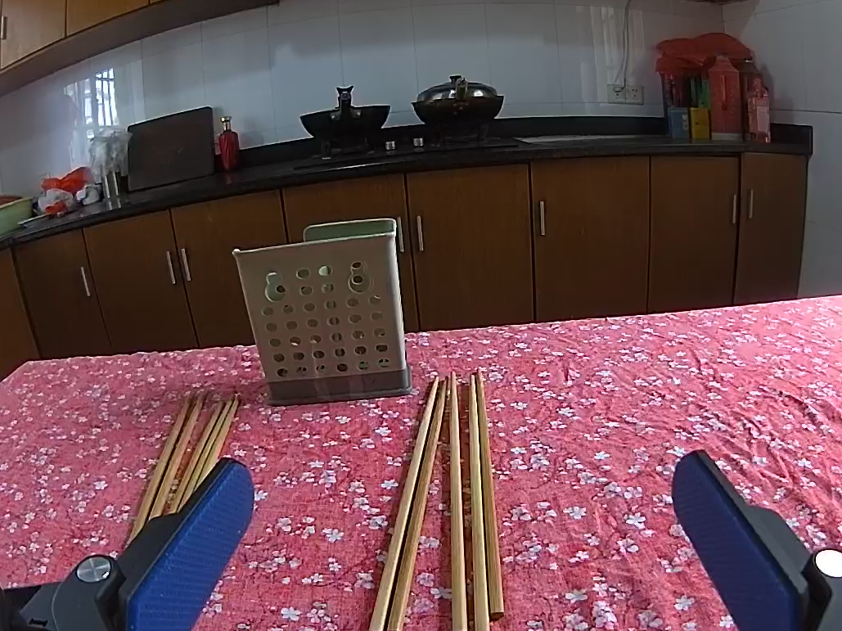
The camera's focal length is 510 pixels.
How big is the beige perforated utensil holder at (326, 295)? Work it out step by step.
Actual size ~ 15.8 cm
Opposite edges: (313, 225), (330, 400)
Size in the image = sqrt((330 - 313)**2 + (400 - 225)**2) = 176 px
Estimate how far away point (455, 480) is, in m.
0.320
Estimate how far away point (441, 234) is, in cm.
154.3
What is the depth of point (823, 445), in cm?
30.5
